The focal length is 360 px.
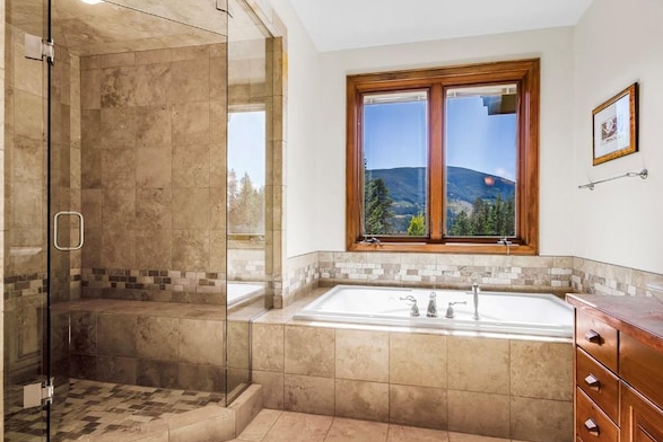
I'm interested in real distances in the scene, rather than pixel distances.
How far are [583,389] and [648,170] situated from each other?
4.17 feet

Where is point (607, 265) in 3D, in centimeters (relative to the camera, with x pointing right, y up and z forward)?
(176, -29, 223)

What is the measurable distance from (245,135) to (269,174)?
12.5 inches

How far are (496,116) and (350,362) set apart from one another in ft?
7.78

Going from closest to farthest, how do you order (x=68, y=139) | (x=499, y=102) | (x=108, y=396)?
(x=108, y=396) → (x=68, y=139) → (x=499, y=102)

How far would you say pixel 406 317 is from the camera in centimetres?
206

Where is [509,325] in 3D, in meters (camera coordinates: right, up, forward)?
(0.98, -0.57, 1.92)

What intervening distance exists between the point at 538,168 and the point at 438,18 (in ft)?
4.63

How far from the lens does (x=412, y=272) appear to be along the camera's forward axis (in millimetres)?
3018

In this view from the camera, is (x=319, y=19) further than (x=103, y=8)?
Yes

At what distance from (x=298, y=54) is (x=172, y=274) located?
1.94 m

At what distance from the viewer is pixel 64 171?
2376 millimetres

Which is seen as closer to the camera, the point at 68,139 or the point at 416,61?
the point at 68,139

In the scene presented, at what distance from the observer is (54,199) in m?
1.97

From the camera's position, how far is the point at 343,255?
3184 mm

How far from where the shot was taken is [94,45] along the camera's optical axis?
8.49ft

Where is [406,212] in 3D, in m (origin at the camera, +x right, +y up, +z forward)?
(0.67, 0.07, 3.19)

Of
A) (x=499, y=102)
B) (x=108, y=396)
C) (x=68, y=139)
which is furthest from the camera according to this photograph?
(x=499, y=102)

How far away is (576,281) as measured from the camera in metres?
2.67

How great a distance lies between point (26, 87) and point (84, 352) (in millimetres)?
1573

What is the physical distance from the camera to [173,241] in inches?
107

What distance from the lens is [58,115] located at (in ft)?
7.25
